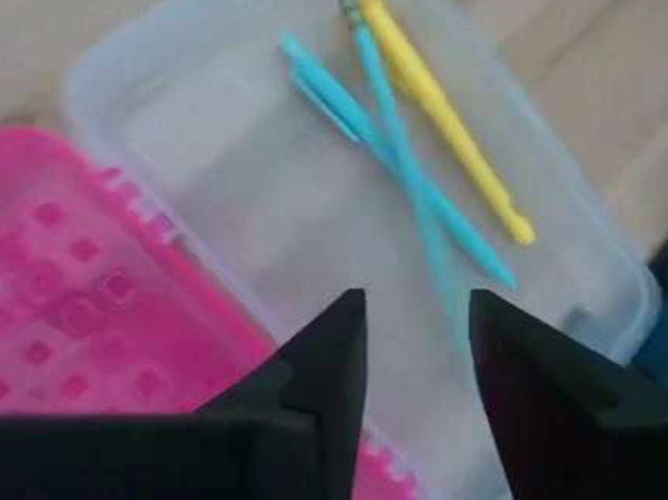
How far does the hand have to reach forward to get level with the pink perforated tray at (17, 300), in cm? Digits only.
4.8
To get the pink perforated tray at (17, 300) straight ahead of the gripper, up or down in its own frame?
down
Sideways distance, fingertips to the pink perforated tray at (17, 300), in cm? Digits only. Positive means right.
-12.8
